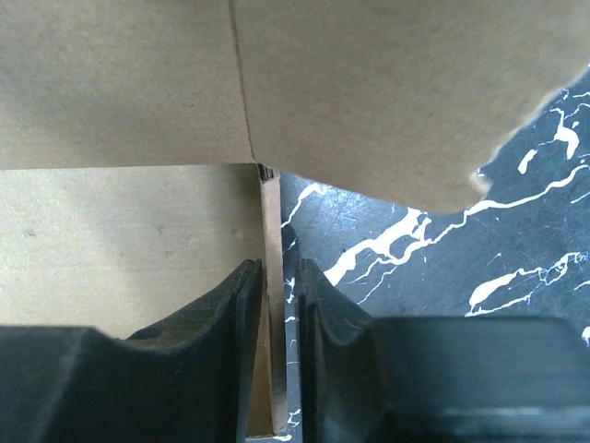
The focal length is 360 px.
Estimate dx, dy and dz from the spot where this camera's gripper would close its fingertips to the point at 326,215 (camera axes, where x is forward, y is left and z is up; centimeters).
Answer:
(1.2, -2.2, 2.1)

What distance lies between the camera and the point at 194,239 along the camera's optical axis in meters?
0.155

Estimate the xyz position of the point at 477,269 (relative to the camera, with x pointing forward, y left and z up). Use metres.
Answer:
(0.178, -0.089, -0.022)

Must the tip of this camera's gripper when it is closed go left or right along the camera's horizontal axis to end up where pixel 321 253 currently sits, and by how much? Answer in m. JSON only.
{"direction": "right", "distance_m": 0.020}

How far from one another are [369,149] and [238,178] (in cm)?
9.1

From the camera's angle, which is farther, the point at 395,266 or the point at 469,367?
the point at 395,266

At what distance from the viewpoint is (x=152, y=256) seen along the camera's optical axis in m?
0.156

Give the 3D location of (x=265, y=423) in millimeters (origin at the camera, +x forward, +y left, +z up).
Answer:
(161, 14, -89)

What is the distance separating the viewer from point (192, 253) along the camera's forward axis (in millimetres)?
157

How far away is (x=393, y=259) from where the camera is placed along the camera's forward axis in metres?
0.171

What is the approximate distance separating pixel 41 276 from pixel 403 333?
16.9cm

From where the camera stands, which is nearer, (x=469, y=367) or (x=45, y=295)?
(x=469, y=367)

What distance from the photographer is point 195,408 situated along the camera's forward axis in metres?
0.065

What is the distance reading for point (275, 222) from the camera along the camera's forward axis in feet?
0.381

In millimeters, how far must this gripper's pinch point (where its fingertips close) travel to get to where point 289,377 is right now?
72

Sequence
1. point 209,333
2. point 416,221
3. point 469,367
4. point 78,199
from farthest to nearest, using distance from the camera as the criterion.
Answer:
point 416,221 > point 78,199 > point 209,333 > point 469,367

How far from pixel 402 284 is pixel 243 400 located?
93 millimetres

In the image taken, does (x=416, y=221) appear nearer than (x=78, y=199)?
No

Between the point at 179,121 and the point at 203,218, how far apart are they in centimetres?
8.4

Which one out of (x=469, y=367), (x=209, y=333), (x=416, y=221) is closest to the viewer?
(x=469, y=367)

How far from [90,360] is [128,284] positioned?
135mm

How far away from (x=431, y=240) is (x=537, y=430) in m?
0.149

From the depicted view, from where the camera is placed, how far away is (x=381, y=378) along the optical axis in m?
0.042

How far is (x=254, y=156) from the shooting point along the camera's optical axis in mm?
81

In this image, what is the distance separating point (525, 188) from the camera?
0.549ft

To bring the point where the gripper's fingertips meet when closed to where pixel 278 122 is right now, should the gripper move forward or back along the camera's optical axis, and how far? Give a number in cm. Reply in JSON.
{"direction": "back", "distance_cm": 8.0}

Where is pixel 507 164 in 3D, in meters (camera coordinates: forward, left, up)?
(0.163, -0.096, 0.027)
